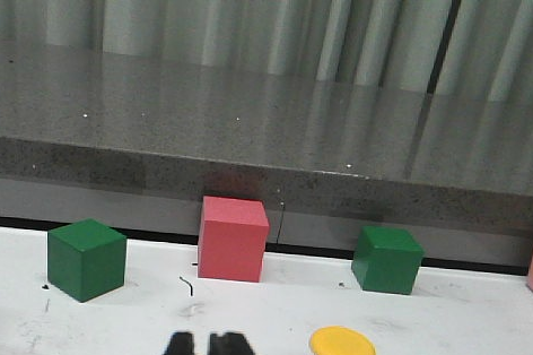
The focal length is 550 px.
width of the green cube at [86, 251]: 6 cm
